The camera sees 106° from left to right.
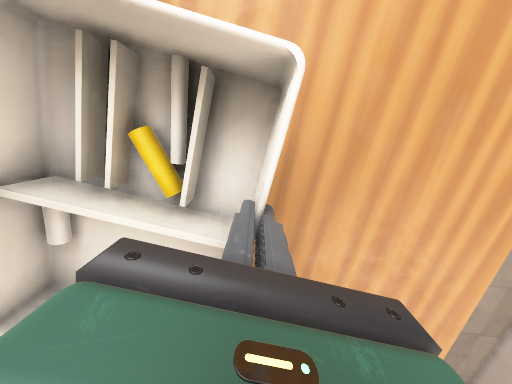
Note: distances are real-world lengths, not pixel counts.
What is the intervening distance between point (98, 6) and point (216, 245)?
0.201 metres

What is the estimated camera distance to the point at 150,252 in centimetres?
6.6

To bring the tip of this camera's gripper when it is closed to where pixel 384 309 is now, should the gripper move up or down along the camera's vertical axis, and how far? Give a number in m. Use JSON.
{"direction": "down", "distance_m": 0.022}

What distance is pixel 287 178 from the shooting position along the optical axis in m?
0.320

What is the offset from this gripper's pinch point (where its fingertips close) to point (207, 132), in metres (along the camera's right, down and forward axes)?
(-0.054, -0.088, 0.032)

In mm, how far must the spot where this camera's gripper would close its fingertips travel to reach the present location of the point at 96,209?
155

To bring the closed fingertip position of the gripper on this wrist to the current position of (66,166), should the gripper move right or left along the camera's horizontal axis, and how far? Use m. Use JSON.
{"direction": "left", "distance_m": 0.225}

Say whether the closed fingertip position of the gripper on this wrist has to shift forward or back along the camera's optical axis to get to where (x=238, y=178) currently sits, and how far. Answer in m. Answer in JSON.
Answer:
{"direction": "forward", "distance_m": 0.046}

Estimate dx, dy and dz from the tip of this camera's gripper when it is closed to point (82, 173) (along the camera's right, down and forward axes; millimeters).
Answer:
(-181, -40, 16)

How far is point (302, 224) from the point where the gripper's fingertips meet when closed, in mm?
184

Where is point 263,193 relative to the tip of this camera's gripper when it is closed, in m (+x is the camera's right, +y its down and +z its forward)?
(0.006, -0.019, -0.039)

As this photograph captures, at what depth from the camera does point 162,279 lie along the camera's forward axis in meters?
0.057

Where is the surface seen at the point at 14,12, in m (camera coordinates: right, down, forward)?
(-0.213, -0.158, 0.170)

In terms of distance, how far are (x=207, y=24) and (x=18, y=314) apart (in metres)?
0.378

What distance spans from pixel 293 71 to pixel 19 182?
0.977 feet

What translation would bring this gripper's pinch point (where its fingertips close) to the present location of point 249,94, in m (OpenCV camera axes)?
(-0.006, -0.125, 0.021)

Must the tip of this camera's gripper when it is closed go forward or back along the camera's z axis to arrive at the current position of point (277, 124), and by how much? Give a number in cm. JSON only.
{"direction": "back", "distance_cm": 2.9}

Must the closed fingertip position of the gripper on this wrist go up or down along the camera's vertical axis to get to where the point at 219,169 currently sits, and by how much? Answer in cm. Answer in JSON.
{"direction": "up", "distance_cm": 4.7}

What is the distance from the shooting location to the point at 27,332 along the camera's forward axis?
0.037 m

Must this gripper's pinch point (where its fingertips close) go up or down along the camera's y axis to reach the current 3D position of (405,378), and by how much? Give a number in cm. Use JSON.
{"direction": "down", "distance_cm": 2.5}
